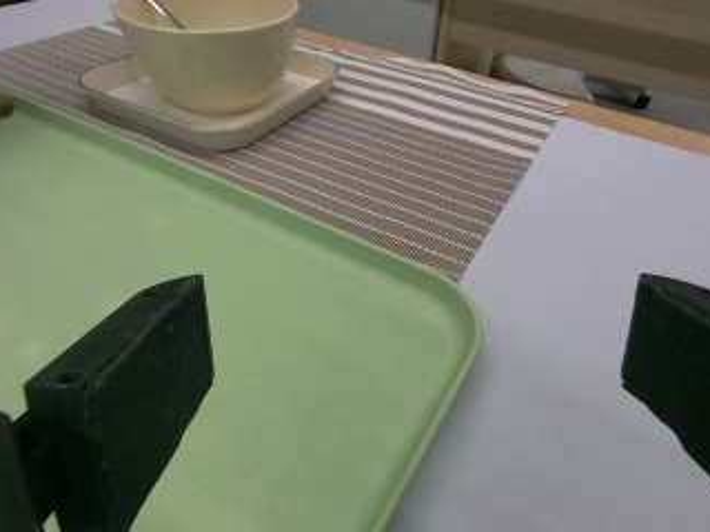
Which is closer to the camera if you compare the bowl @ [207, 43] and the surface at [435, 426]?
surface at [435, 426]
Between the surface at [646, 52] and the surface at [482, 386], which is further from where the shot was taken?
surface at [646, 52]
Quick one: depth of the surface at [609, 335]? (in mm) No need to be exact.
213
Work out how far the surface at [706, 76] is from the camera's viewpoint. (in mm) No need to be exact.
1126
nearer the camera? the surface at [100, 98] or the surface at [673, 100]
surface at [100, 98]
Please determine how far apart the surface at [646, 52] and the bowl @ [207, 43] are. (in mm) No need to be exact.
1260
